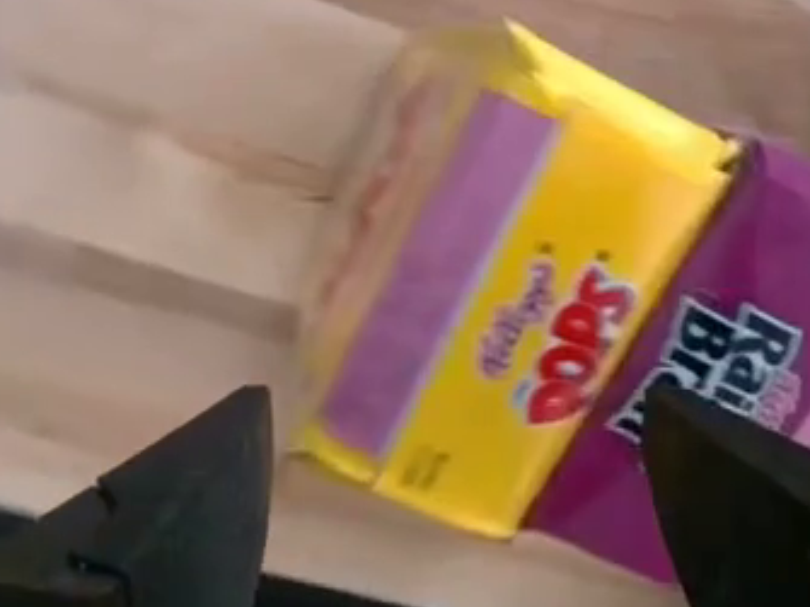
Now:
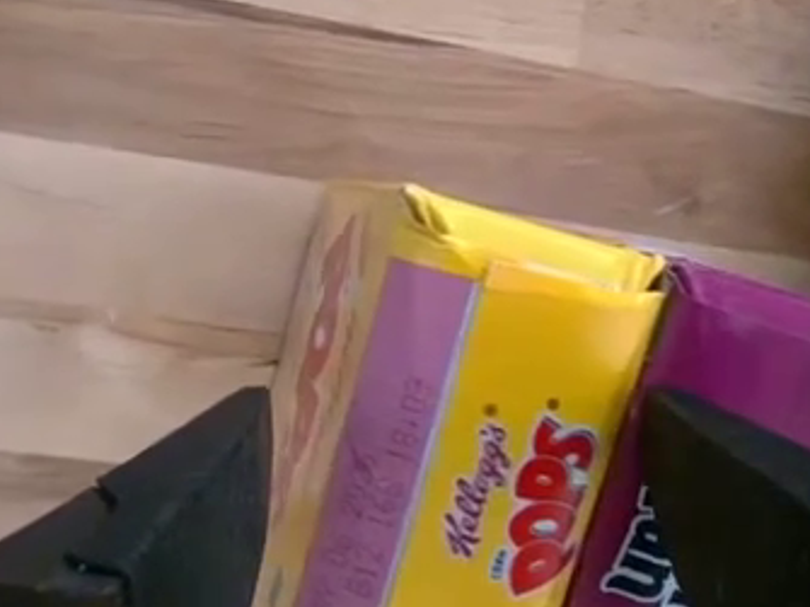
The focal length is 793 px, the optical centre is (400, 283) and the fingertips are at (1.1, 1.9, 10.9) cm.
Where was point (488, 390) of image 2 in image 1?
[546, 229]
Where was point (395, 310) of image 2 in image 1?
[475, 137]
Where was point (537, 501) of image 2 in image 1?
[568, 343]
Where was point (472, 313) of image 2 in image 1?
[548, 152]
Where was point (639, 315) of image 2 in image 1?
[704, 192]
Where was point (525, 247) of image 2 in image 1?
[610, 102]
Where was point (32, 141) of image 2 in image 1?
out of view
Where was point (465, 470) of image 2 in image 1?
[509, 298]
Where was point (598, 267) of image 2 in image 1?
[676, 135]
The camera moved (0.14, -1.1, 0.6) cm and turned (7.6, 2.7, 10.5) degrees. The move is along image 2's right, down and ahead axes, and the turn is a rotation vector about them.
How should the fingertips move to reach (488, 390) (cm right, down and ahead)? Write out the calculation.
Same point in image 1: (546, 229)
Lens distortion: small
Without the rotation = (546, 229) rotated by (-7.6, -2.7, -10.5) degrees = (505, 312)
Shift in y = 312 - 390 = -78 px
Pixels from centre = 312 - 283 = 29 px
Depth = (focal length * move down - pixels from centre * move ahead) / shift = (793 * (-1.1) - 29 * 0.6) / (-78) = (-872.3 - 17.4) / (-78) = -889.7 / (-78) = 11.4 cm
Right of the camera = (x - centre x) * depth / focal length = (488 - 400) * 11.4 / 793 = 1.3 cm
Down from the camera = (y - centre y) * depth / focal length = (390 - 283) * 11.4 / 793 = 1.5 cm
From the fingertips = (right, down, depth) - fingertips = (1.3, 1.5, 11.4) - (1.1, 1.9, 10.9) = (0.2, -0.4, 0.5) cm
Would the fingertips close on that exact spot? maybe
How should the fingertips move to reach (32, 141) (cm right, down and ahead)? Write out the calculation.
Same point in image 1: out of view, so can't triangulate
Depth: about 20.9 cm
Right of the camera = (x - centre x) * depth / focal length = (32 - 400) * 20.9 / 793 = -9.7 cm
Down from the camera = (y - centre y) * depth / focal length = (141 - 283) * 20.9 / 793 = -3.7 cm
From the fingertips = (right, down, depth) - fingertips = (-9.7, -3.7, 20.9) - (1.1, 1.9, 10.9) = (-10.8, -5.6, 10.0) cm
Would the fingertips close on that exact spot? no
